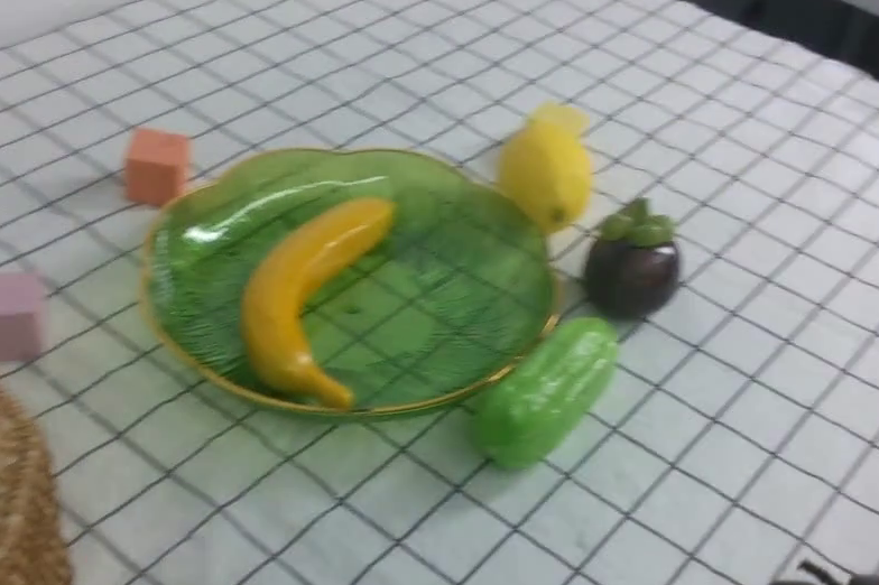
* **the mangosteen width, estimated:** 2.3 inches
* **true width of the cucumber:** 1.8 inches
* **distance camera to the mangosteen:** 24.3 inches
